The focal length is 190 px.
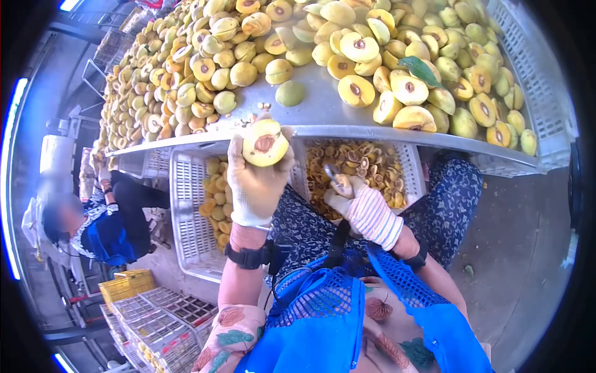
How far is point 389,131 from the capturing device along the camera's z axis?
0.271 m

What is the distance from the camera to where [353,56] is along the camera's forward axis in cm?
26.4

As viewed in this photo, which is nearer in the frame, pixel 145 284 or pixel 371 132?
pixel 371 132

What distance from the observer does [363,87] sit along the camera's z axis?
30.7 cm

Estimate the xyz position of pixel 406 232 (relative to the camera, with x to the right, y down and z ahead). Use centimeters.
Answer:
(17.3, 7.2, 24.5)

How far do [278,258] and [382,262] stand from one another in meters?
0.168

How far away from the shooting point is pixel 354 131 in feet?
0.956

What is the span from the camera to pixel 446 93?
224 mm

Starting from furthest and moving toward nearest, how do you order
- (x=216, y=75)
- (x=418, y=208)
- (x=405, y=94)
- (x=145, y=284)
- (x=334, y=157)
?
(x=145, y=284), (x=334, y=157), (x=216, y=75), (x=418, y=208), (x=405, y=94)

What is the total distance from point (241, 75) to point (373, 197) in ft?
1.290

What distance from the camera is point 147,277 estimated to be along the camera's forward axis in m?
1.095

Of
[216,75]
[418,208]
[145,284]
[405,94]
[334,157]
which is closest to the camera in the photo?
[405,94]

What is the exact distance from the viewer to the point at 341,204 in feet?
0.885

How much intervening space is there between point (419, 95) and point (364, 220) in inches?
8.63

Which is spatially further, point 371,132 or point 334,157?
point 334,157

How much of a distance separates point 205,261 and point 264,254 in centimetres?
62.8

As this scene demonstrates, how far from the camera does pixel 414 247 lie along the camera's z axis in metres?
0.229

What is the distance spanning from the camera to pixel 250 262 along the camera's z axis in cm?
27.0

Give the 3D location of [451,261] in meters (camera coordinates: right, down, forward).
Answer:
(0.687, 0.329, 0.551)

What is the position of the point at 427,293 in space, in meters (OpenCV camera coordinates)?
(0.167, 0.134, 0.162)

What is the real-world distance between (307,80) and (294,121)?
100 mm

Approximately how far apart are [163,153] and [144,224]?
43.5cm

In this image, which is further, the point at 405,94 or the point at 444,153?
the point at 444,153
